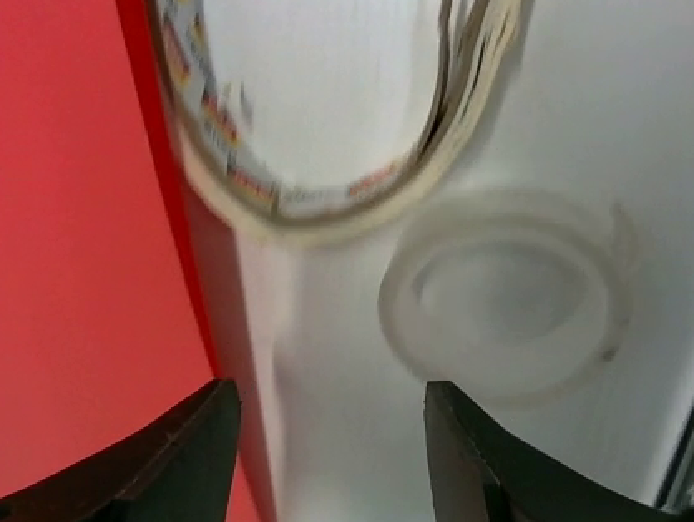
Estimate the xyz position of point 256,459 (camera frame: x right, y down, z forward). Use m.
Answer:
(-0.028, 0.061, 0.193)

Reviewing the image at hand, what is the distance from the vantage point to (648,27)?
130 millimetres

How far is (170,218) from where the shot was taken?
149 millimetres

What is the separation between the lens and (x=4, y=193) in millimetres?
160

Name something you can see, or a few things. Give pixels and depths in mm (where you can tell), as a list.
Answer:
- translucent ring [500,298]
- tape roll [336,65]: 143 mm

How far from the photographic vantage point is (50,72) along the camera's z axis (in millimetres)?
143

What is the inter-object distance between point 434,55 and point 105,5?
0.066 m

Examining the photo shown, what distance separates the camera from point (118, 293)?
0.542 feet

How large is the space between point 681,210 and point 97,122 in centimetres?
12.9

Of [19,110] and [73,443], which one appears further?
[73,443]

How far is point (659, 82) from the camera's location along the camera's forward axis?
0.438 feet

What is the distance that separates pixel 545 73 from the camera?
5.40 inches

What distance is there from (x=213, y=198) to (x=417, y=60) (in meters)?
0.052

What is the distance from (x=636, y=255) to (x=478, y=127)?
46mm

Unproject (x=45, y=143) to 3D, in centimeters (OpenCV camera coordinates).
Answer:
(-6.9, -2.6, 15.1)

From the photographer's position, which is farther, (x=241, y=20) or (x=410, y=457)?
(x=410, y=457)

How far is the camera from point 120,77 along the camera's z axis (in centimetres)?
13.9

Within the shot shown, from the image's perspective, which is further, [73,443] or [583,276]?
[73,443]
